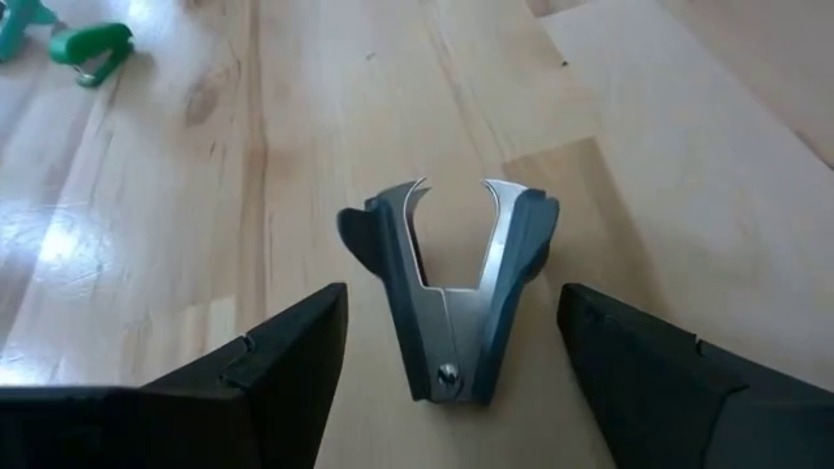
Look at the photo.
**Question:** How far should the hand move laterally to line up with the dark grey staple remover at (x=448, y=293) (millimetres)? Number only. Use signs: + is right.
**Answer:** -4

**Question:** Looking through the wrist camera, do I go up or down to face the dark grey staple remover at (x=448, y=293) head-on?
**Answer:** up

